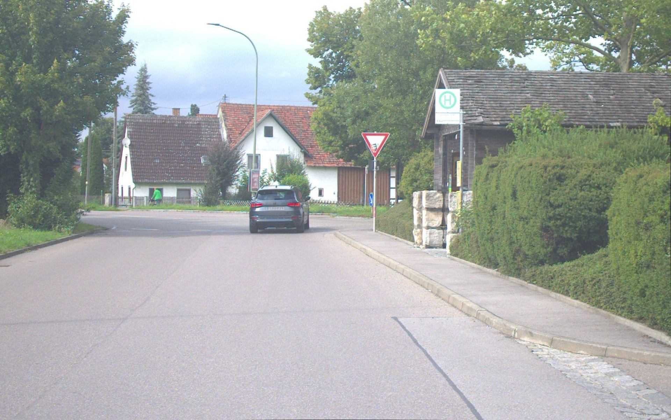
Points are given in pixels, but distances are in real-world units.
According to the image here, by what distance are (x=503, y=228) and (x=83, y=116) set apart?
21861 mm

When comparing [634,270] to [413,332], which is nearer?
[634,270]

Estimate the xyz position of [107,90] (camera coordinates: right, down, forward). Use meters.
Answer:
(-7.26, -3.68, 38.60)

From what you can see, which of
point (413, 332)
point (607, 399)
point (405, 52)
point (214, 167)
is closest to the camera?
point (607, 399)

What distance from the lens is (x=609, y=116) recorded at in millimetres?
23533

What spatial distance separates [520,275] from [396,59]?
1943cm

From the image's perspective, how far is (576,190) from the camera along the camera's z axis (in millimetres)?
15034

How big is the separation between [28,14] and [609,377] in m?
29.6

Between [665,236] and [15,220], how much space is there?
26632mm

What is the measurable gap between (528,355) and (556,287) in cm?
467

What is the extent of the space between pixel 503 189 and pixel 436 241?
29.9 ft

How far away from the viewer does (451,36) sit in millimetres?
36217

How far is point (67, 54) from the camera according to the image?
37.6 meters

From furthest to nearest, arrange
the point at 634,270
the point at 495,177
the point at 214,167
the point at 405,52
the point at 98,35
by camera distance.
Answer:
the point at 214,167 > the point at 98,35 > the point at 405,52 > the point at 495,177 > the point at 634,270

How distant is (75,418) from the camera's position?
798cm

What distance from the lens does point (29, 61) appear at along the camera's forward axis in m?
37.9

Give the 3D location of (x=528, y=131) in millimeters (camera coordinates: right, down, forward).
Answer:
(3719, -1398, 22820)

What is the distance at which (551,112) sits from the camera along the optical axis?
22743 millimetres

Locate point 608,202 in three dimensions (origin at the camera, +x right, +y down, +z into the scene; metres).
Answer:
(3.40, -0.04, 14.76)

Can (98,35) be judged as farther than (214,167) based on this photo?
No

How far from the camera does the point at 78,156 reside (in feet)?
139

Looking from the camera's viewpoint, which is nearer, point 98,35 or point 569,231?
point 569,231

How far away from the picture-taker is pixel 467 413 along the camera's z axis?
8.23m
